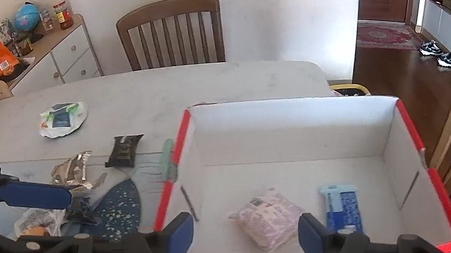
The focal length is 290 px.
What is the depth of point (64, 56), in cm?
111.8
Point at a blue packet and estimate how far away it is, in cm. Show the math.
Location: (342, 205)
Edge pixels: (326, 212), (358, 207)
Size in the image = √((358 − 326)² + (212 − 207)²) = 32 px
Real size ≈ 4.0 cm
Distance from the camera = focal length × real size ÷ size in the image = 290 × 4.0 ÷ 32 = 36.2 cm
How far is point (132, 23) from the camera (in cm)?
111.8
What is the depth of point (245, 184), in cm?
41.7
